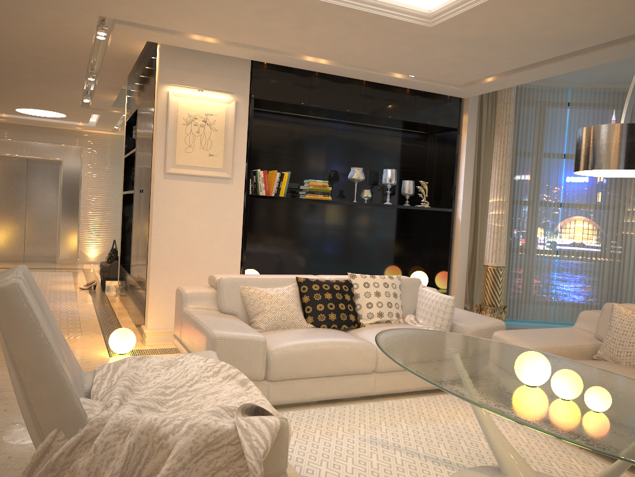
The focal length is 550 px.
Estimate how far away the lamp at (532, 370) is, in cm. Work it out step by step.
Endpoints: (514, 368), (551, 368)
Physical span ~ 15.5 cm
Apparent span = 551 - 514 = 37 px
Depth = focal length * physical span / apparent span = 550 * 15.5 / 37 = 230.4 cm
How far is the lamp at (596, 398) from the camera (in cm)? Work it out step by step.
Endpoints: (584, 398), (611, 398)
Physical span ~ 10.3 cm
Apparent span = 611 - 584 = 27 px
Depth = focal length * physical span / apparent span = 550 * 10.3 / 27 = 209.8 cm
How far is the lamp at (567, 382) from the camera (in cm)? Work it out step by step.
Endpoints: (551, 384), (583, 384)
Physical span ~ 12.7 cm
Apparent span = 583 - 551 = 32 px
Depth = focal length * physical span / apparent span = 550 * 12.7 / 32 = 218.3 cm
